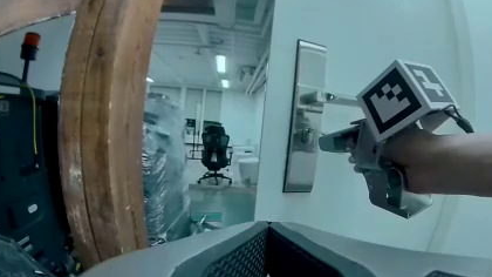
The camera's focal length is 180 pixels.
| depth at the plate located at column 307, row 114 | 14.1 in |
